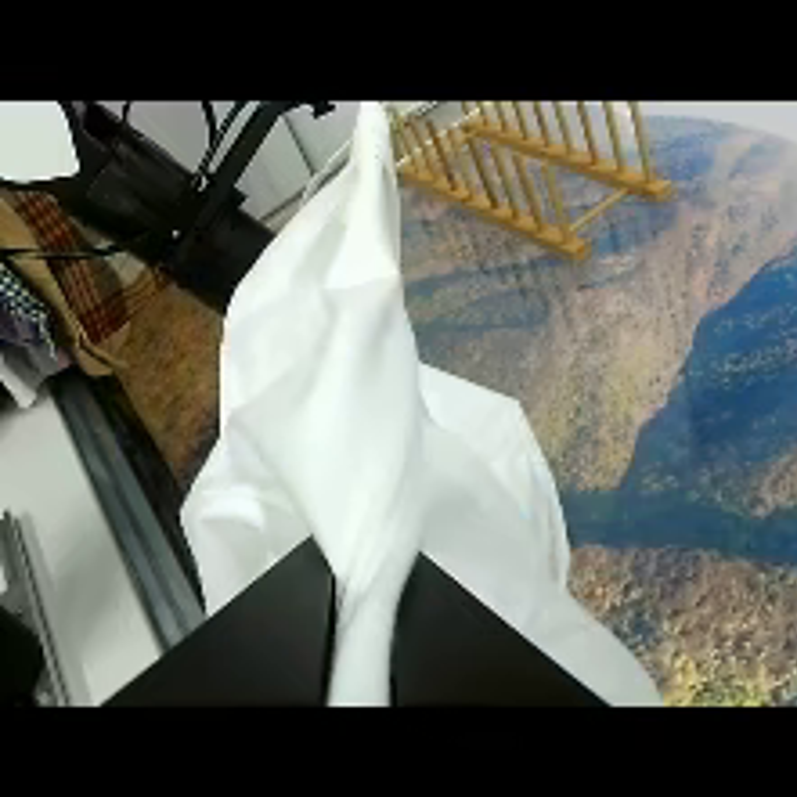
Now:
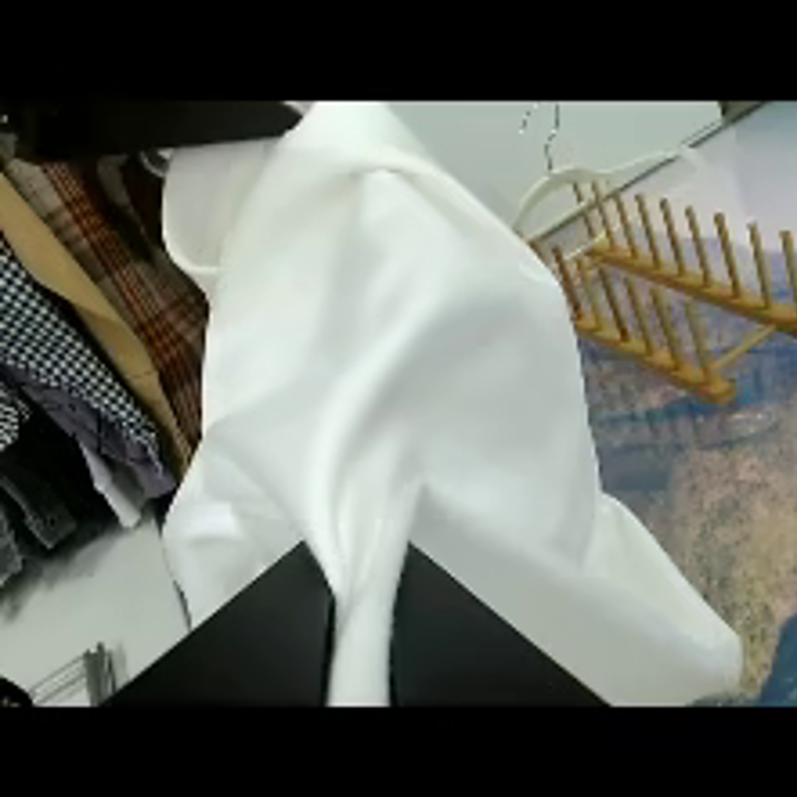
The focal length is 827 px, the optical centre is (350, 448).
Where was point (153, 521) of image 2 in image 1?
[49, 400]
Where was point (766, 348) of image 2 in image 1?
[620, 206]
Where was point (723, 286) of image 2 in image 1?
[582, 154]
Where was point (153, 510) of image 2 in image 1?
[48, 388]
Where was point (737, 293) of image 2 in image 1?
[594, 160]
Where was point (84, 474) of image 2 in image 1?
out of view
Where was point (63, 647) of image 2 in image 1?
out of view
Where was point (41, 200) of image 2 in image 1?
out of view
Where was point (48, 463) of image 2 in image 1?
out of view
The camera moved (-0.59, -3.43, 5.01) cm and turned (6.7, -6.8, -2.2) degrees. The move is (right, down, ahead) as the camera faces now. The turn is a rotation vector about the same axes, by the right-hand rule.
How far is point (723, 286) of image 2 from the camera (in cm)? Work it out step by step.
Same point in image 1: (582, 154)
Lens distortion: small
With the camera's turn undone = (582, 154) rotated by (-6.7, 6.8, 2.2) degrees = (692, 260)
Shift in x = 692 - 723 = -31 px
Pixels from centre = 692 - 350 = 342 px
Depth = (focal length × move right - pixels from centre × move ahead) / shift = (827 × (-0.59) - 342 × 5.01) / (-31) = (-487.93 - 1713.42) / (-31) = -2201.35 / (-31) = 71.0 cm
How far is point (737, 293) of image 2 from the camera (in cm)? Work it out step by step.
Same point in image 1: (594, 160)
Lens distortion: small
With the camera's turn undone = (594, 160) rotated by (-6.7, 6.8, 2.2) degrees = (704, 266)
Shift in x = 704 - 737 = -33 px
Pixels from centre = 704 - 350 = 354 px
Depth = (focal length × move right - pixels from centre × move ahead) / shift = (827 × (-0.59) - 354 × 5.01) / (-33) = (-487.93 - 1773.54) / (-33) = -2261.47 / (-33) = 68.5 cm
